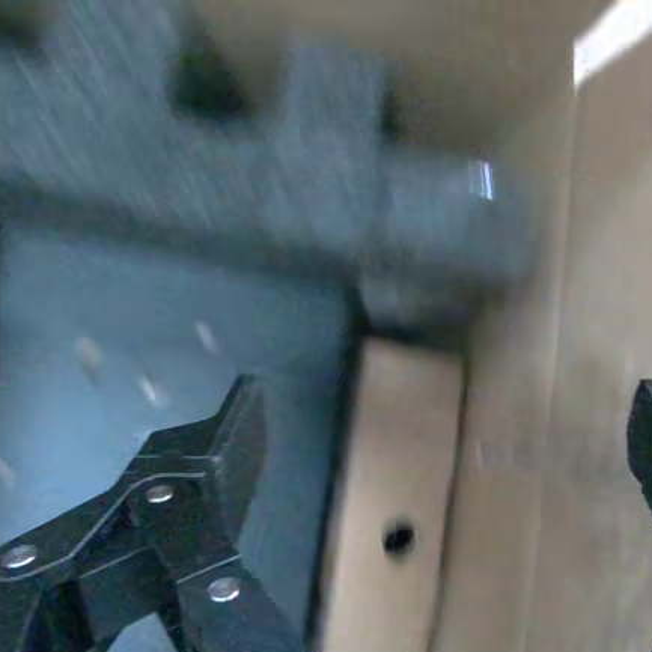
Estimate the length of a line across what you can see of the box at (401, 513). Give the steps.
Physical size ≈ 5.7 cm
Edges: (334, 505), (443, 519)
Apparent size = √((443 − 334)² + (519 − 505)²) = 110 px
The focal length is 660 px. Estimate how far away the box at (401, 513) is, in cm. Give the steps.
Depth = focal length × physical size ÷ apparent size = 660 × 5.7 ÷ 110 = 34.2 cm
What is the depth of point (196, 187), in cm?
25.4
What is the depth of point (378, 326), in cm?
34.2
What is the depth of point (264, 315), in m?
0.326
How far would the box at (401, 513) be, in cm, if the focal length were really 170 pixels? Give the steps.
Depth = focal length × physical size ÷ apparent size = 170 × 5.7 ÷ 110 = 8.8 cm
